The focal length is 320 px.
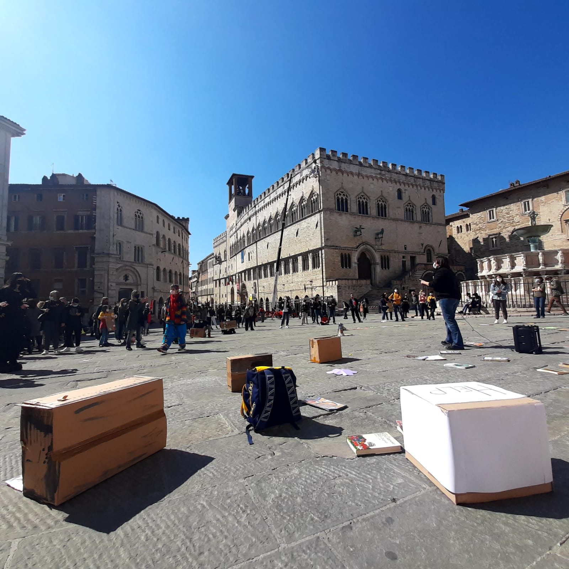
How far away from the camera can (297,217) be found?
3541 centimetres

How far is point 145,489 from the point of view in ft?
6.60

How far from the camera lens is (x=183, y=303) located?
8.18m

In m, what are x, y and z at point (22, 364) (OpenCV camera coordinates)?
(-5.88, 1.79, 7.20)

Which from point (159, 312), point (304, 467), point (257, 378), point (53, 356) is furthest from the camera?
point (159, 312)

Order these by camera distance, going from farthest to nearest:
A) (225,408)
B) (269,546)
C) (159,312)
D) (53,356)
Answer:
(159,312) → (53,356) → (225,408) → (269,546)

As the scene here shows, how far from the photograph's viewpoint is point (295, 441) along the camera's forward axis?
2627 mm

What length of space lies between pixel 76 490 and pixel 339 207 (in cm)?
3244

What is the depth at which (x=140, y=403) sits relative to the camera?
237 centimetres

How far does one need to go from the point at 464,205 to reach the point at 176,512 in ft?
151

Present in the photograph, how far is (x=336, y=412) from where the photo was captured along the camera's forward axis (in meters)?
3.21

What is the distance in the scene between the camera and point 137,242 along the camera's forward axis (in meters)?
30.6

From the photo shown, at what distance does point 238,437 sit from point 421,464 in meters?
1.44

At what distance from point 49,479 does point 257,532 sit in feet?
4.17

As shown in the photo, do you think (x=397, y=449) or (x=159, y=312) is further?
(x=159, y=312)

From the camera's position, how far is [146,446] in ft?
7.97

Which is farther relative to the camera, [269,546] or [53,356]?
[53,356]

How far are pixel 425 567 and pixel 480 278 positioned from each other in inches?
1023

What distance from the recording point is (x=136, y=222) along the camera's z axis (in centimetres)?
3100

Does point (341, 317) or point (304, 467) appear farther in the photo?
point (341, 317)

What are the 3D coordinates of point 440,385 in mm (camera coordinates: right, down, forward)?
(1133, 734, 2326)

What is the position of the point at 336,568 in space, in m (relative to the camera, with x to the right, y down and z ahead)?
(0.22, 1.19, 1.34)

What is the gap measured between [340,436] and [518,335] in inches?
191
